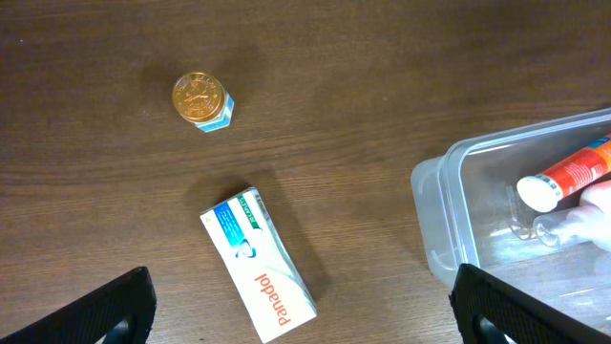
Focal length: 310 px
When the gold lid is moved to the container seen at <489, 247>, does it go right or left in the photo?
right
Tell me whether the container seen at <489, 247> needs to go down or up in the image to reach the gold lid.
up
Fingers open to 50 millimetres. Is the gold lid narrow enough for them? Answer yes or no.
yes
